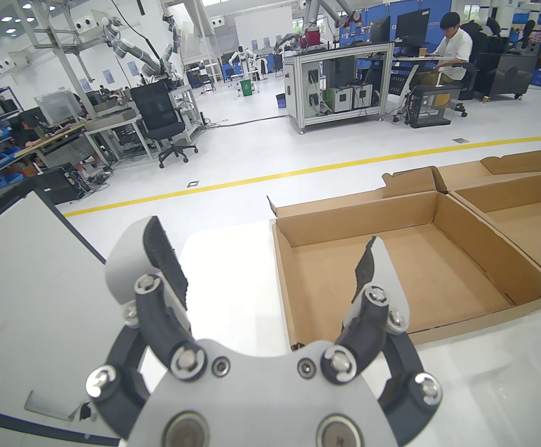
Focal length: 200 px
> ok so point [234, 288] and point [447, 88], which one is further away from the camera in this shot
point [447, 88]
> Camera distance of point [144, 305] in centimetres?
7.5
> Between point [84, 134] and point [389, 155], which is at greater depth?
point [84, 134]
> From the camera, how far is point [377, 251] in centimetres?
10.5
> Point [318, 305] — depth in centimetres?
30.5
